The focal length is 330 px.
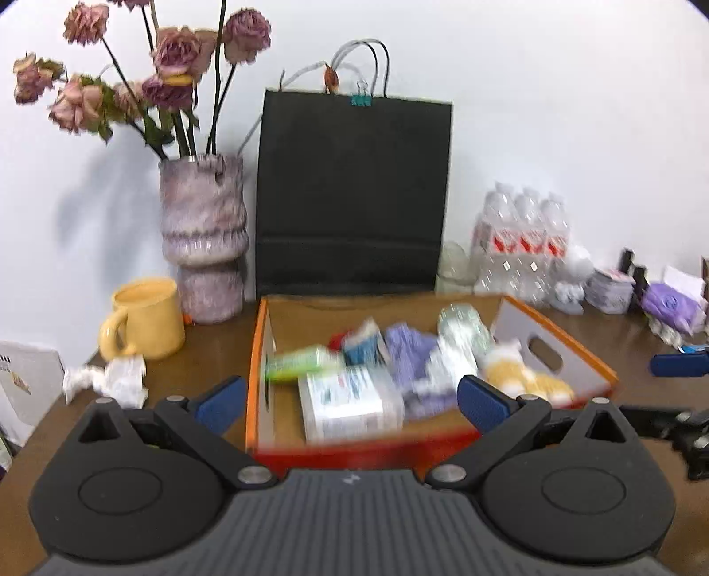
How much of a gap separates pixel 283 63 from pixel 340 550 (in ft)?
1.890

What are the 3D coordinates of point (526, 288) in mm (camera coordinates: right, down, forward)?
(340, -16, 587)

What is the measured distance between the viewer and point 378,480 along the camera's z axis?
0.057 metres

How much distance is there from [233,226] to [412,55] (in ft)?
1.326

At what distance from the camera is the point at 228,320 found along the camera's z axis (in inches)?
18.69

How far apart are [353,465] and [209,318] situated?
35.2cm

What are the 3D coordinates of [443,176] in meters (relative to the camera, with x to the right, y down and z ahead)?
(0.121, -0.160, 0.409)

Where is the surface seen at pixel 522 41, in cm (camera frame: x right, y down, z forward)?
(32.4, -48.6, 42.6)

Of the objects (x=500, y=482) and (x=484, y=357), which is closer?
(x=500, y=482)

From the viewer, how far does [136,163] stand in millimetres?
457

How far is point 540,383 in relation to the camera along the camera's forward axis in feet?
0.883

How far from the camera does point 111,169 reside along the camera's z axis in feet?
1.484

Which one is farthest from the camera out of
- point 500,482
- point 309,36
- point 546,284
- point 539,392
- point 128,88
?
point 546,284

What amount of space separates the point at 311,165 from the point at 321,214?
65 mm

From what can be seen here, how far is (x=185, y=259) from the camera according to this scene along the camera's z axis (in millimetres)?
404

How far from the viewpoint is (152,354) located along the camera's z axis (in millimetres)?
358

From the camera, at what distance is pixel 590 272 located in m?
0.546

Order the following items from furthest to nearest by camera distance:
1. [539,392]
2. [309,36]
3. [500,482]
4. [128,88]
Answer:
1. [309,36]
2. [128,88]
3. [539,392]
4. [500,482]

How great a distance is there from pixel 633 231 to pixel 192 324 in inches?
38.90

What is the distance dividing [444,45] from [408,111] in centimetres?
21.4

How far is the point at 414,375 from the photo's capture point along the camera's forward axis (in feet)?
1.119

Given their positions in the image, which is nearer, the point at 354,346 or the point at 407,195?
the point at 354,346

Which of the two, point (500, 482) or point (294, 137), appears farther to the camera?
point (294, 137)
